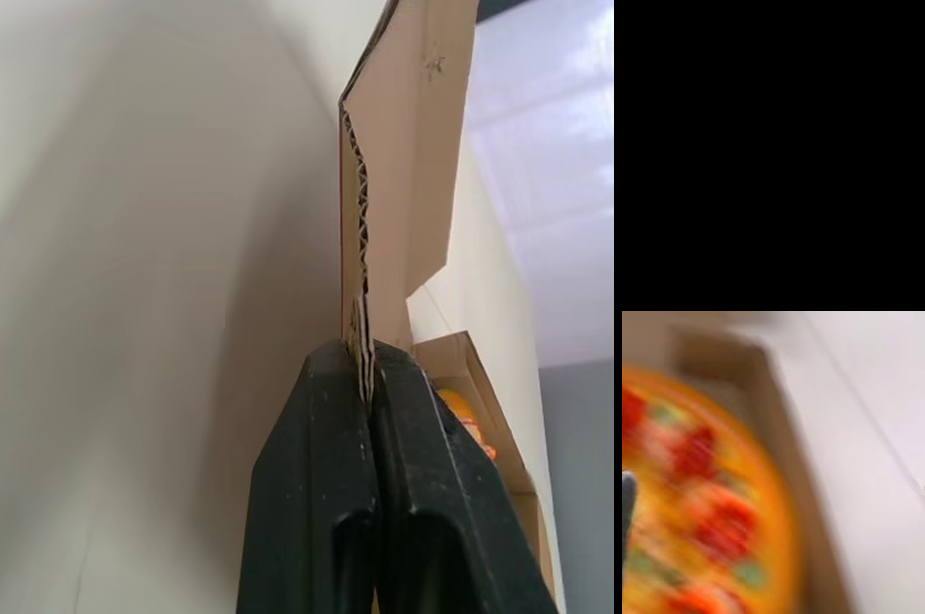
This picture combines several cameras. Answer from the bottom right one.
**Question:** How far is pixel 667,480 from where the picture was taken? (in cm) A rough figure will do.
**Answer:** 23

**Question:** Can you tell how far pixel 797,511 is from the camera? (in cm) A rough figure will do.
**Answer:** 26

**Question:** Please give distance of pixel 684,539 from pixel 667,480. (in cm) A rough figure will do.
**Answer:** 3

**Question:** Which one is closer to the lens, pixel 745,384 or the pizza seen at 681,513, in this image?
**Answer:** pizza seen at 681,513

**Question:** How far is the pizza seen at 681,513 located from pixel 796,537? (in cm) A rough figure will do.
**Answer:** 6

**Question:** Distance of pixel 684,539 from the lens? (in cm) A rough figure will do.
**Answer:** 22

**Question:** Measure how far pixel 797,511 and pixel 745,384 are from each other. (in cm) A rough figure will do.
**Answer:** 8

